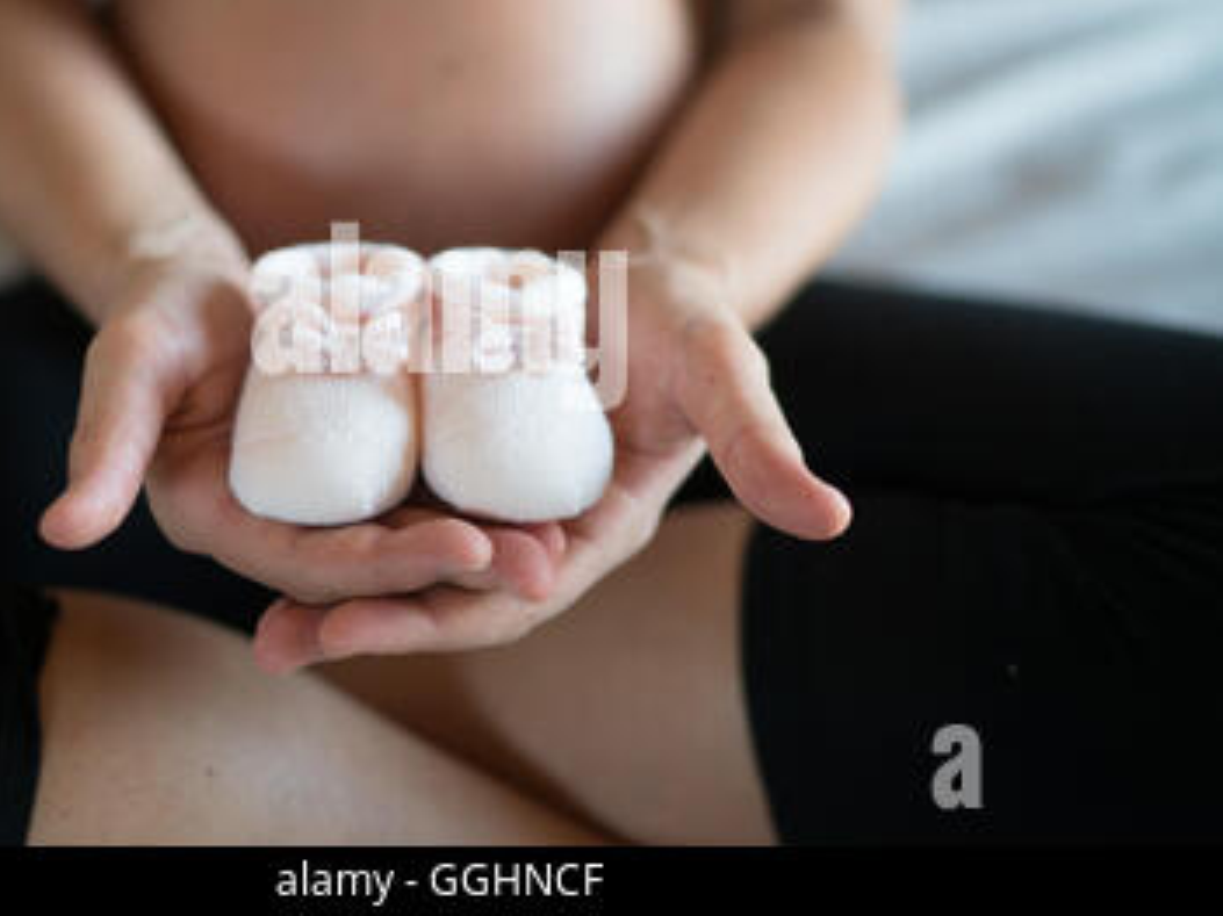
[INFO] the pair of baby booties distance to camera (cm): 64.3
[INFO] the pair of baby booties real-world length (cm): 10.5
